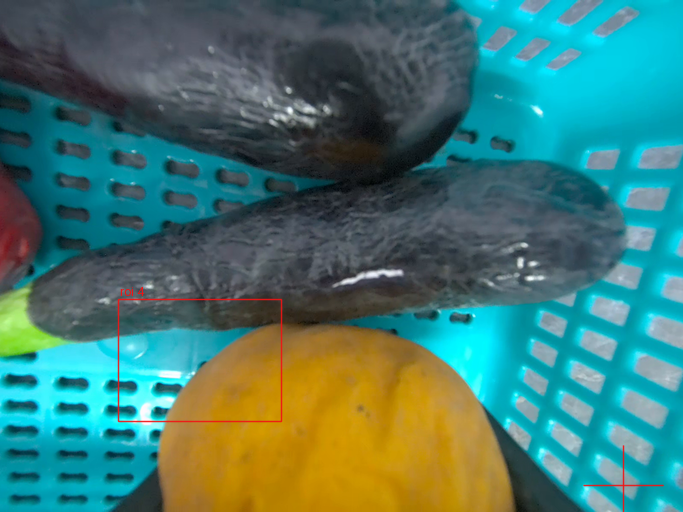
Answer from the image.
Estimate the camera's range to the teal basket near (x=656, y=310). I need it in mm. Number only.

77

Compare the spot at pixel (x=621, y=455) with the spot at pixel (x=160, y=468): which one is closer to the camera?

spot at pixel (x=160, y=468)

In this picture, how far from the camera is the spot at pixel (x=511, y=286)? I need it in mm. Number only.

69

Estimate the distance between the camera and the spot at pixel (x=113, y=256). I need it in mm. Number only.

71

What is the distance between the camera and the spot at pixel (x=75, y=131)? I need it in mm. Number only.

83

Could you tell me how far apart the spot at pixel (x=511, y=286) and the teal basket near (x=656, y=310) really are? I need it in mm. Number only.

45

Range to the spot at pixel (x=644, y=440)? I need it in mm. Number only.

79

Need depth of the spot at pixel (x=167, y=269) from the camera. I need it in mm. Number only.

70

